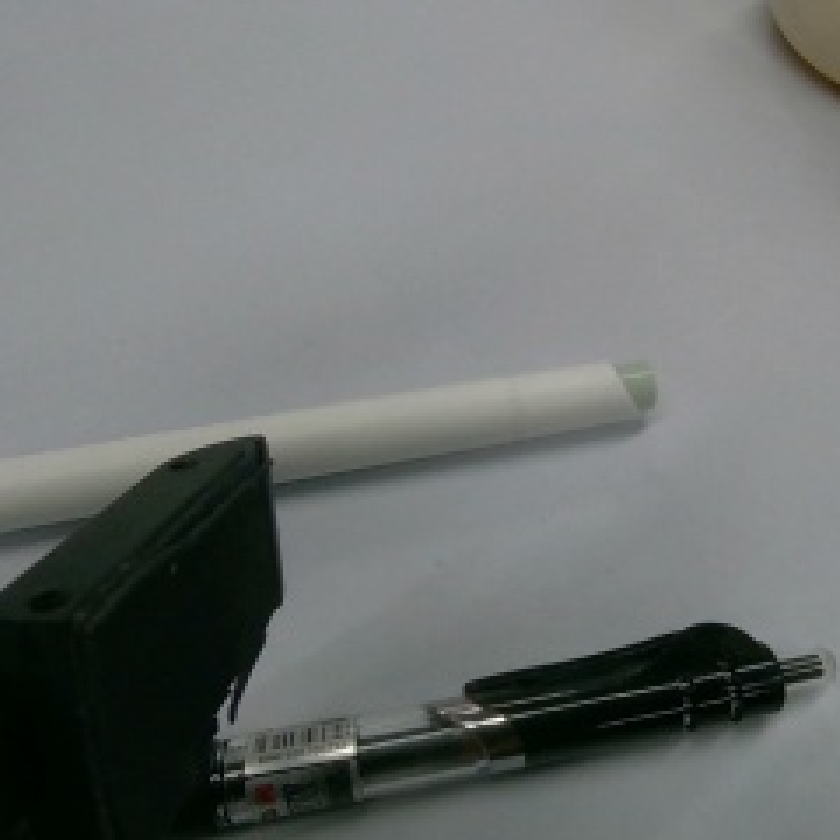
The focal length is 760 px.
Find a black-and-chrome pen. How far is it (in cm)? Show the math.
Pixel: (533, 715)
Edges: (497, 677), (517, 769)
Size in pixels = sqrt((517 - 497)^2 + (769 - 677)^2) = 94 px
True size ≈ 1.4 cm
Distance = focal length * true size / size in pixels = 760 * 1.4 / 94 = 11.3 cm
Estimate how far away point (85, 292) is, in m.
0.165
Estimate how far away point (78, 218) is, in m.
0.177
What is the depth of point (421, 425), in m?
0.143
